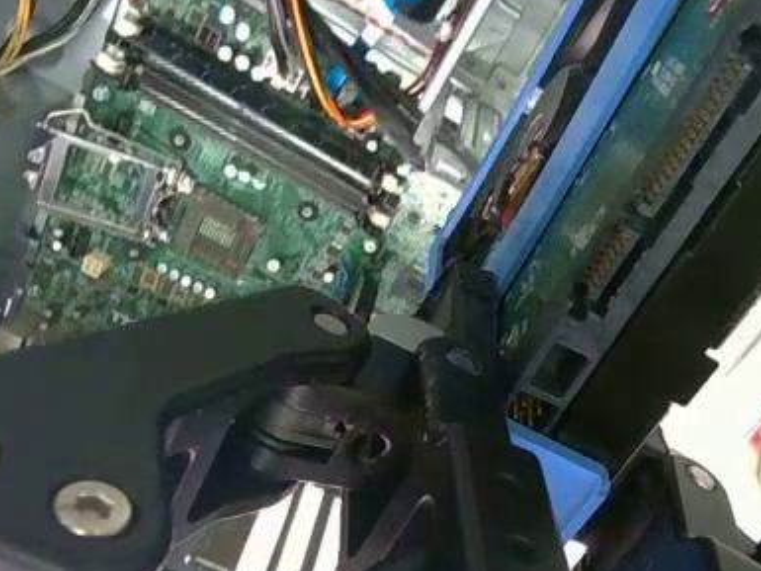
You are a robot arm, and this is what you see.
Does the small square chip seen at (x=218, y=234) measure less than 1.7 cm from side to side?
No
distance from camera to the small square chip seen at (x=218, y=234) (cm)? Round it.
44 cm
